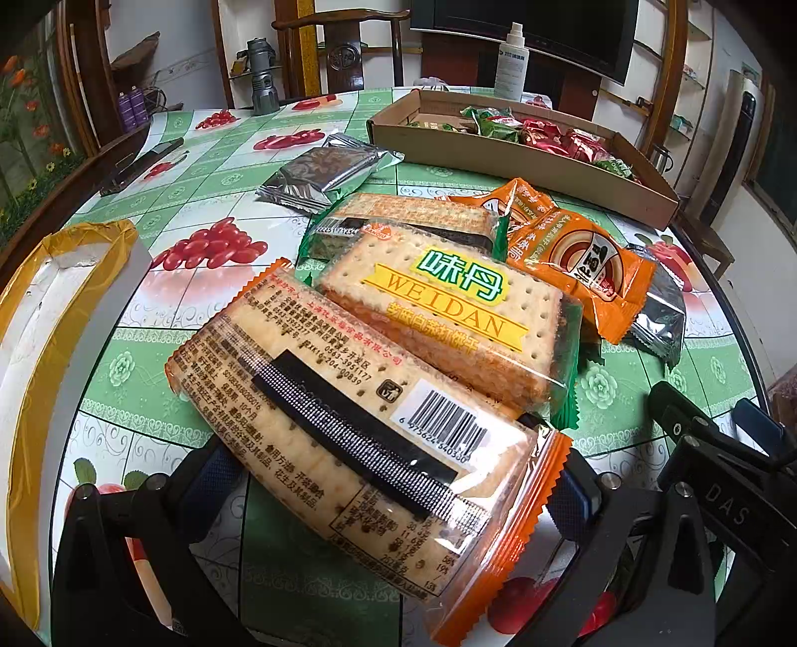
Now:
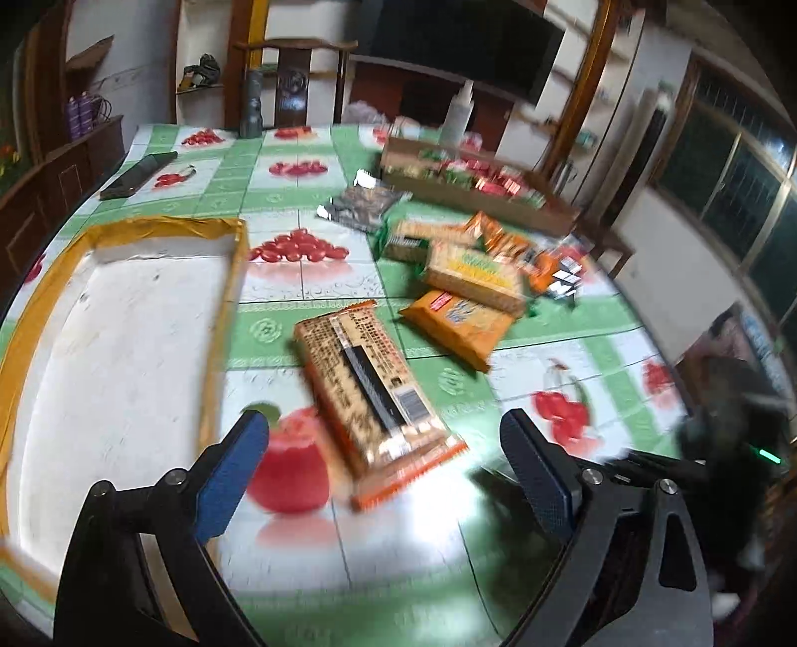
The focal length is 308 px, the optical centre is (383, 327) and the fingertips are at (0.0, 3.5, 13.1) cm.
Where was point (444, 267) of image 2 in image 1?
[357, 279]
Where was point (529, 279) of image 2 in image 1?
[587, 307]
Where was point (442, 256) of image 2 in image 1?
[370, 256]
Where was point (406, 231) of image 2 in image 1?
[356, 211]
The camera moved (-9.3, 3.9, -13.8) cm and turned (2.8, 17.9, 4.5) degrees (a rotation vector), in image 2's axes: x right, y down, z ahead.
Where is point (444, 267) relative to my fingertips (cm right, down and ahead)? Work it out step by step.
Same point in image 1: (357, 279)
Lens distortion: small
With the camera's turn undone = (357, 279) rotated by (-2.8, -17.9, -4.5) degrees = (251, 297)
Shift in x = 251 - 444 = -193 px
Pixels from centre = 251 - 383 = -132 px
Depth = (focal length · move right - pixels from centre · move ahead) / shift = (308 · (-9.3) - (-132) · (-13.8)) / (-193) = (-2864.4 - 1821.6) / (-193) = -4686 / (-193) = 24.3 cm
Right of the camera ≈ 4.9 cm
Down from the camera ≈ -4.9 cm
From the fingertips = (right, down, depth) - fingertips = (4.9, -4.9, 24.3) - (0.0, 3.5, 13.1) = (4.9, -8.4, 11.2) cm
Between the fingers? no
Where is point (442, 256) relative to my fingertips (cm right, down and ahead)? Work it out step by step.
Same point in image 1: (370, 256)
Lens distortion: small
With the camera's turn undone = (370, 256) rotated by (-2.8, -17.9, -4.5) degrees = (264, 273)
Shift in x = 264 - 442 = -178 px
Pixels from centre = 264 - 383 = -119 px
Depth = (focal length · move right - pixels from centre · move ahead) / shift = (308 · (-9.3) - (-119) · (-13.8)) / (-178) = (-2864.4 - 1642.2) / (-178) = -4506.6 / (-178) = 25.3 cm
Right of the camera ≈ 5.0 cm
Down from the camera ≈ -6.0 cm
From the fingertips = (right, down, depth) - fingertips = (5.0, -6.0, 25.3) - (0.0, 3.5, 13.1) = (5.0, -9.5, 12.2) cm
Between the fingers? no
